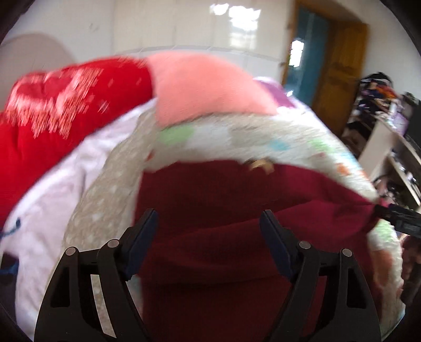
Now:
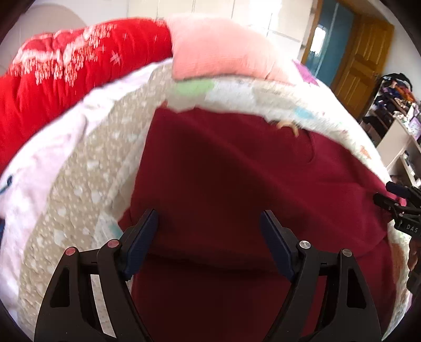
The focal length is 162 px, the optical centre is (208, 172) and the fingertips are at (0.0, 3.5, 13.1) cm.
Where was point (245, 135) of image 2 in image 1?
[220, 183]
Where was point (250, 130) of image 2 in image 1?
[226, 176]
